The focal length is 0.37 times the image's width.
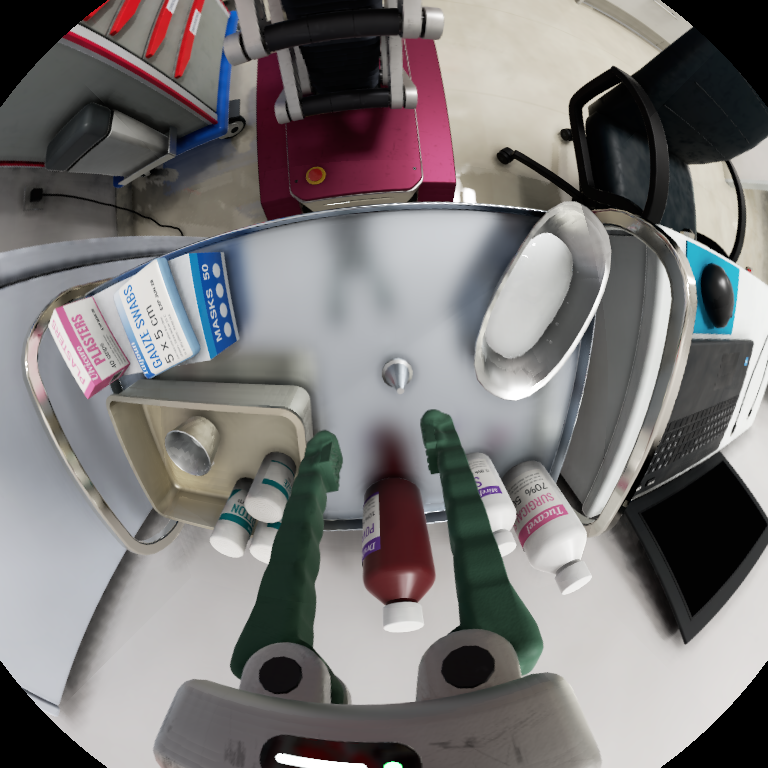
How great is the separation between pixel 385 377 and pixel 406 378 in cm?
2.4

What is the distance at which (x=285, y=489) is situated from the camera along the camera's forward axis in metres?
0.269

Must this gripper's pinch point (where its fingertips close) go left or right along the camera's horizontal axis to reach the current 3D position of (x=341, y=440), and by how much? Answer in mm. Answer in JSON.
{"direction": "left", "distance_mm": 45}

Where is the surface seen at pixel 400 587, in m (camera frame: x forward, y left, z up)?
(0.211, -0.015, -0.183)

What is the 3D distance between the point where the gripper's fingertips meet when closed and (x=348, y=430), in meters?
0.139

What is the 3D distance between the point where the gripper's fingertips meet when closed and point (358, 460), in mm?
163

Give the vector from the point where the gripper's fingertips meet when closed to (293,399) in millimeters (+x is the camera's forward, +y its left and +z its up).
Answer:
(78, 80, 20)

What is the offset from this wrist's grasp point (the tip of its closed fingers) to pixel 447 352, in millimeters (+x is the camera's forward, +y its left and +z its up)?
(101, -64, 65)

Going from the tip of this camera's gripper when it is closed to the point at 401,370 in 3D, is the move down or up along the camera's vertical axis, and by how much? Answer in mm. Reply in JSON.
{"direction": "up", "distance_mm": 47}

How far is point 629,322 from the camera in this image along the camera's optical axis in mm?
249

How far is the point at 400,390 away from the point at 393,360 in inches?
1.55

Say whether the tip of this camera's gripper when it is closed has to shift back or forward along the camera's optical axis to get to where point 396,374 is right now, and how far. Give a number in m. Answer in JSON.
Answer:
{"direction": "forward", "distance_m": 0.084}

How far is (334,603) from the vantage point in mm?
286

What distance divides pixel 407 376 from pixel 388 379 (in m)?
0.018

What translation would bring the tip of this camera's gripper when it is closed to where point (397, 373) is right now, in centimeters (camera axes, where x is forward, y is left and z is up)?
(8.5, -1.4, 4.4)

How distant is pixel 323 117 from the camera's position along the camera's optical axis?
461 mm

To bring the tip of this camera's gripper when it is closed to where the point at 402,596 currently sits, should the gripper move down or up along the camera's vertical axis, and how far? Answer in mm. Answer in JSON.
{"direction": "down", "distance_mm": 157}

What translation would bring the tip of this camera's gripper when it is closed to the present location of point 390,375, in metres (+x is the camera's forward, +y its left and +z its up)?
(0.089, -0.008, 0.042)

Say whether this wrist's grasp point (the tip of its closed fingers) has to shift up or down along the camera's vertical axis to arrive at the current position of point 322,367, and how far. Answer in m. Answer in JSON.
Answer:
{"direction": "up", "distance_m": 0.050}

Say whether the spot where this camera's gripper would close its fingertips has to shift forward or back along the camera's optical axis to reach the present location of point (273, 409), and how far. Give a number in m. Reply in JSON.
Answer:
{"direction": "forward", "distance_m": 0.051}
